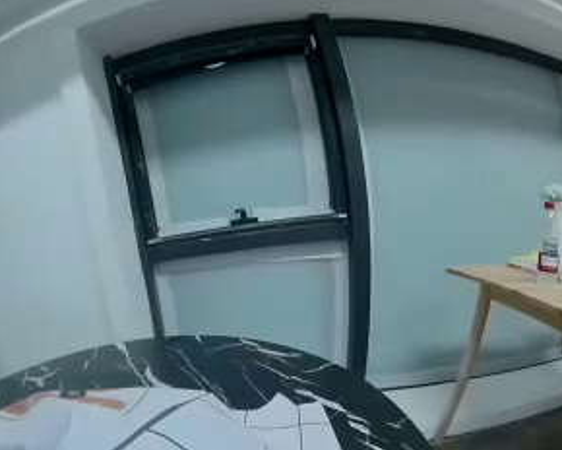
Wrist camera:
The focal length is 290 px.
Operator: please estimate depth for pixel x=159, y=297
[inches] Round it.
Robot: 48 in.
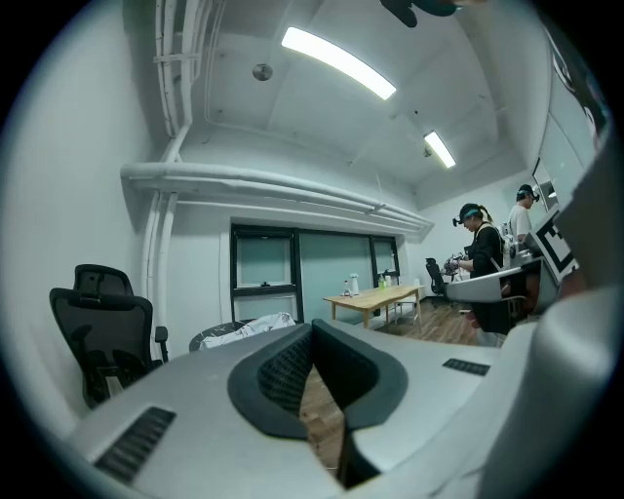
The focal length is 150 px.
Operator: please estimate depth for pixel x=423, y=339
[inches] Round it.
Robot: 60 in.
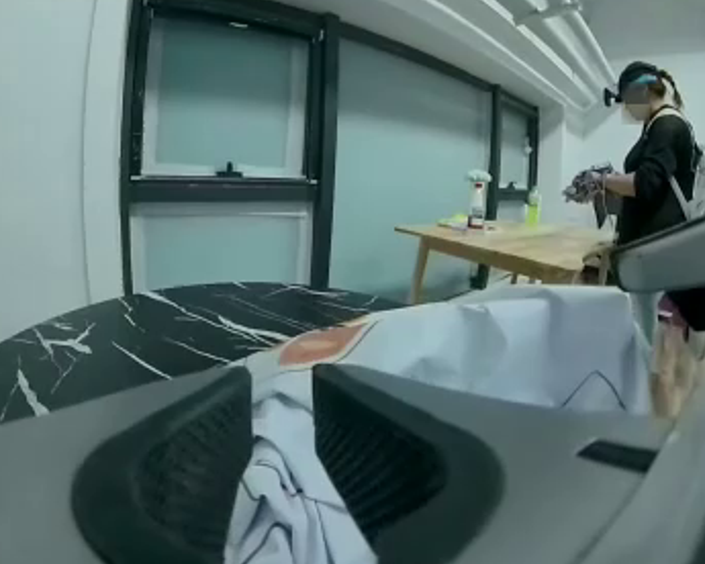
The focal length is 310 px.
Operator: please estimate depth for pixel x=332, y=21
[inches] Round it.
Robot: 45 in.
